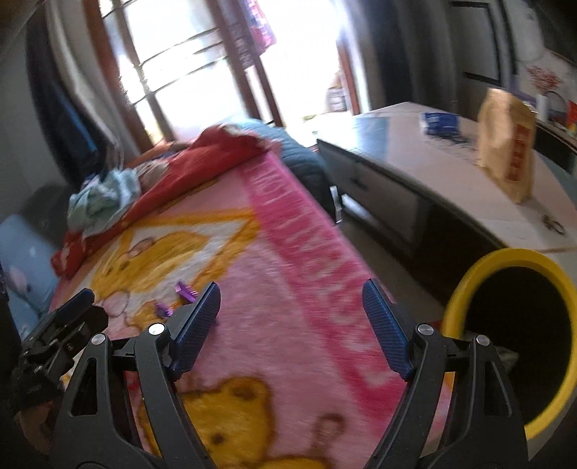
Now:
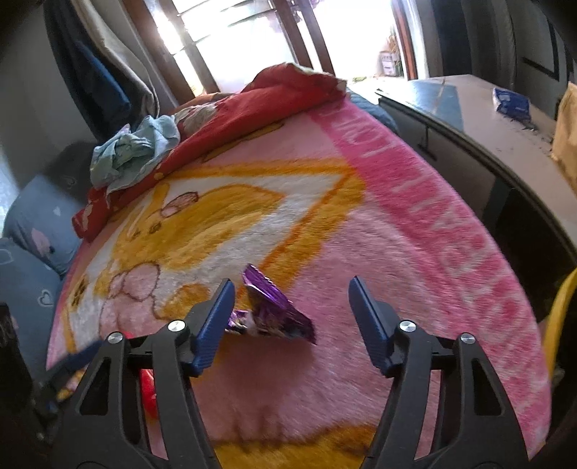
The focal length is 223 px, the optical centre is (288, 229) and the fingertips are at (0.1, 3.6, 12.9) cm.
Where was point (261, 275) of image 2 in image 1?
[190, 290]
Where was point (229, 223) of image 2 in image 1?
[174, 259]
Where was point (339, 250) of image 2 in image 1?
[237, 270]
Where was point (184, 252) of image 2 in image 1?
[145, 281]
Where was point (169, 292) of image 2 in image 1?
[136, 307]
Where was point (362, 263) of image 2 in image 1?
[249, 277]
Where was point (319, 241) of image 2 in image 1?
[226, 266]
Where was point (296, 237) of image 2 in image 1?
[213, 265]
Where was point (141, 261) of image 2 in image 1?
[115, 289]
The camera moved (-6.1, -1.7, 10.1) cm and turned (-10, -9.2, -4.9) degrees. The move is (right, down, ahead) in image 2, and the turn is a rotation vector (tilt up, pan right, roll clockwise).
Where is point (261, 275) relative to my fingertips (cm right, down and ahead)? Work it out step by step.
Same point in image 1: (190, 290)
Lens distortion: too large to triangulate
Depth by eye ≈ 14.1 cm
Right of the camera = (x − centre x) × depth ÷ focal length = (261 − 288) × 14.1 ÷ 223 = -1.7 cm
Down from the camera = (y − centre y) × depth ÷ focal length = (275 − 229) × 14.1 ÷ 223 = 2.9 cm
From the fingertips = (right, down, depth) − fingertips = (-1.7, 2.9, 14.1) − (0.1, 3.6, 12.9) = (-1.8, -0.7, 1.2) cm
Between the fingers? maybe
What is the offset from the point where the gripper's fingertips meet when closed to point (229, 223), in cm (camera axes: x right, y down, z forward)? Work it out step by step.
Same point in image 1: (174, 259)
Lens distortion: too large to triangulate
Depth by eye ≈ 23.6 cm
Right of the camera ≈ -6.4 cm
Down from the camera ≈ -0.7 cm
From the fingertips = (right, down, depth) − fingertips = (-6.4, -0.7, 23.6) − (0.1, 3.6, 12.9) = (-6.5, -4.3, 10.7) cm
Between the fingers? no
